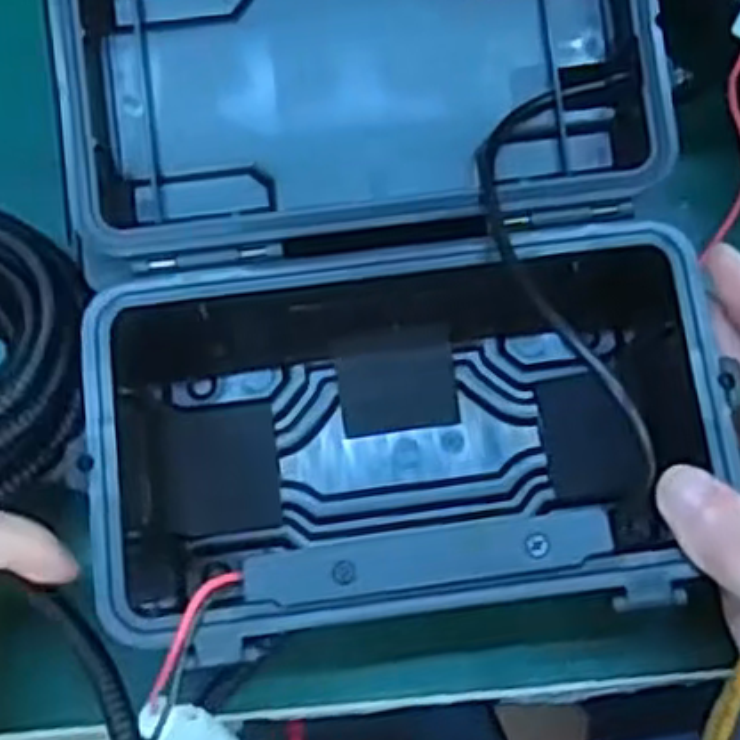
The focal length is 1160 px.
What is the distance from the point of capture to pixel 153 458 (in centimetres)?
39.0

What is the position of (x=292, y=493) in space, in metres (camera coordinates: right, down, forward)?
(-0.026, 0.040, 0.395)

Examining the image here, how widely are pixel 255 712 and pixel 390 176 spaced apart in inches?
6.96

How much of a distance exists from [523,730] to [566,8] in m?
0.42

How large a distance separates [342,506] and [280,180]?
0.11m

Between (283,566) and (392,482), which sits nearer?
(283,566)

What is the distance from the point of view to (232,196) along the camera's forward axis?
360 millimetres

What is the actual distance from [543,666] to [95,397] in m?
0.17

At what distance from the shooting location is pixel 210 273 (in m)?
0.33

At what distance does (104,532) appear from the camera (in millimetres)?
319

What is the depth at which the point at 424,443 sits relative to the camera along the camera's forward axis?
398mm

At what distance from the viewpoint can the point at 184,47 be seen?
36.0 cm

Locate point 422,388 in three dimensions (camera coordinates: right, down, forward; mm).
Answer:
(18, 6, 400)

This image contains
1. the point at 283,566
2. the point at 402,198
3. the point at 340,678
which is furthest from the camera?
the point at 340,678

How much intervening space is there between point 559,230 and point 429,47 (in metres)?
0.08

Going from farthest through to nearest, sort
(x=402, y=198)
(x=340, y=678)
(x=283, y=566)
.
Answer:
(x=340, y=678)
(x=402, y=198)
(x=283, y=566)

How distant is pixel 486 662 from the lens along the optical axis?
0.40 meters

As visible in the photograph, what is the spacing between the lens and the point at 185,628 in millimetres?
312

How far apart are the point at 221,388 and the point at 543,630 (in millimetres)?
136

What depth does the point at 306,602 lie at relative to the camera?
1.041 feet

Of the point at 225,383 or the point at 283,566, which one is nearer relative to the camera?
the point at 283,566

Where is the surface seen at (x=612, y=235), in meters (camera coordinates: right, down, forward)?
(0.071, -0.039, 0.333)
